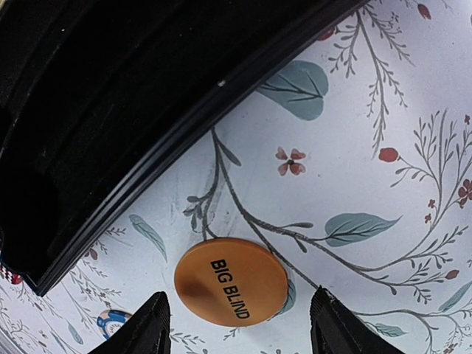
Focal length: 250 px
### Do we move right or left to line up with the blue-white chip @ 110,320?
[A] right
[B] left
[B]

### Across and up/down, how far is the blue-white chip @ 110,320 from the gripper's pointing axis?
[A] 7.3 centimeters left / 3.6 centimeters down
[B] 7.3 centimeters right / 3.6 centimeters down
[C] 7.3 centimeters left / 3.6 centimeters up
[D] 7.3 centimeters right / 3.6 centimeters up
[A]

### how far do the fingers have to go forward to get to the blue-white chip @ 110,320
0.6 centimeters

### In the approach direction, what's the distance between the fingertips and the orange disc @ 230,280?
0.7 centimeters

